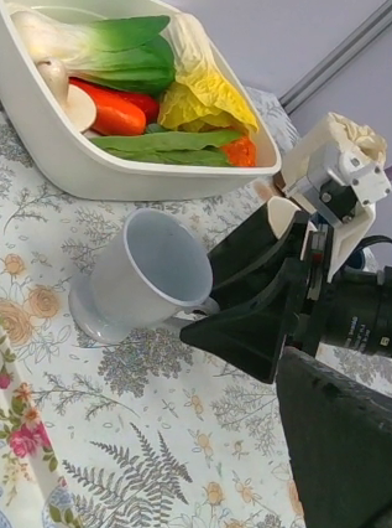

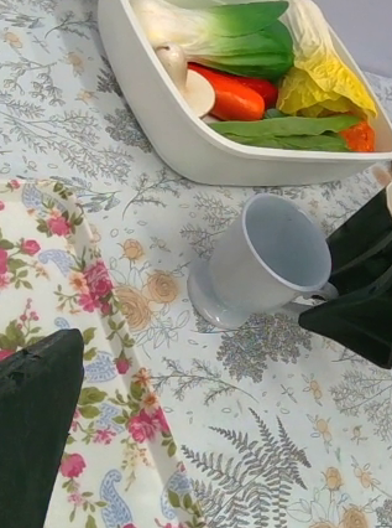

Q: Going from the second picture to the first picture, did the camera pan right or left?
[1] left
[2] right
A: [2] right
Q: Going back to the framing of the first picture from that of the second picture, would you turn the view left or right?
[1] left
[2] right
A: [2] right
